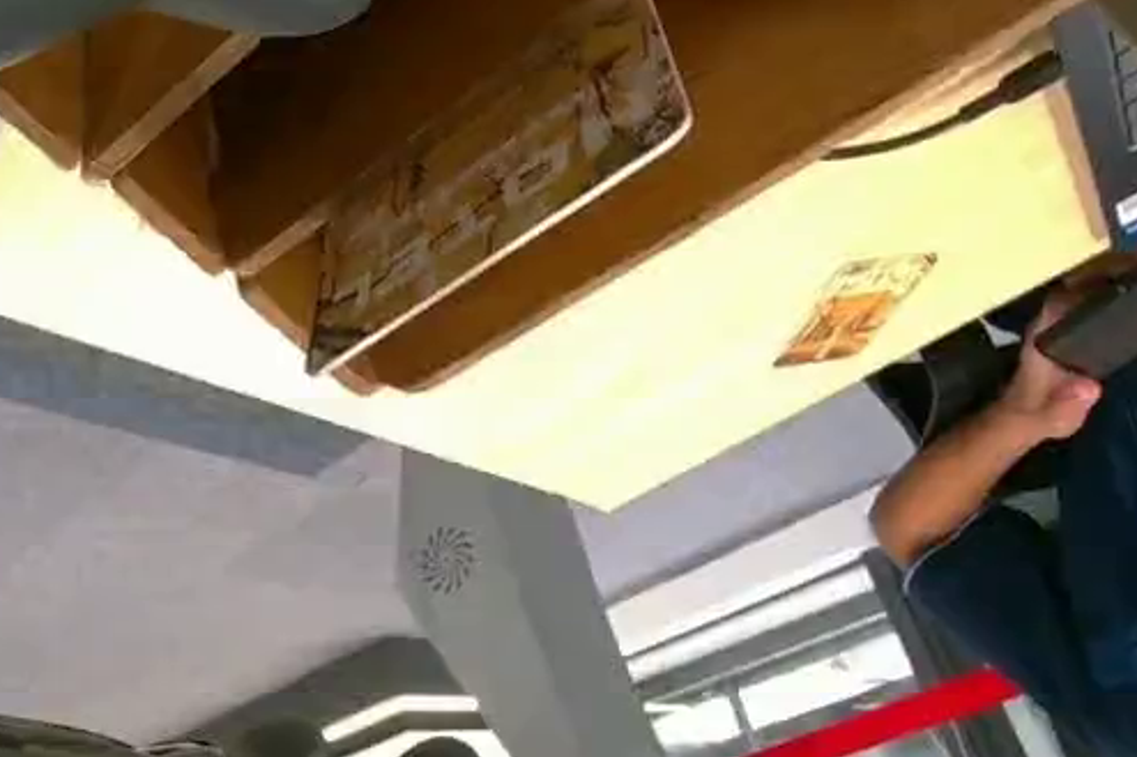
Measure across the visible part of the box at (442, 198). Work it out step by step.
Actual size ≈ 5.5 cm
Endpoints: (321, 279), (668, 49)
Apparent size = √((668 - 321)² + (279 - 49)²) = 416 px
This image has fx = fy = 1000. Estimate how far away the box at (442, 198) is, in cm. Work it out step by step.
Depth = focal length × actual size / apparent size = 1000 × 5.5 / 416 = 13.2 cm
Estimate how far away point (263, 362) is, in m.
0.40
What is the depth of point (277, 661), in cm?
296.3
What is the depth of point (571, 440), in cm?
52.9
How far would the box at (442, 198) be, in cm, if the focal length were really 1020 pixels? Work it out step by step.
Depth = focal length × actual size / apparent size = 1020 × 5.5 / 416 = 13.5 cm
